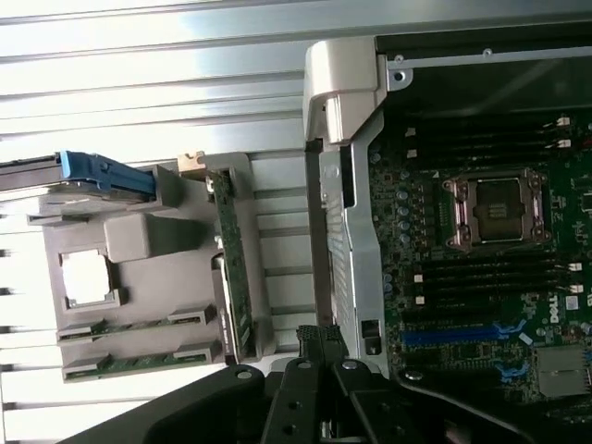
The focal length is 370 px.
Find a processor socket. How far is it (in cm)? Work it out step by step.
Position in the image: (498, 203)
Edge pixels: (453, 214), (542, 206)
Apparent span = sqrt((542 - 453)**2 + (214 - 206)**2) = 89 px
Real span ~ 8.6 cm
Distance from the camera = focal length * real span / apparent span = 370 * 8.6 / 89 = 35.8 cm
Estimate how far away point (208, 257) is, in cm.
36.3
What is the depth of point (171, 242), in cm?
28.7
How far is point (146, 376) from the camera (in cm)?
37.0
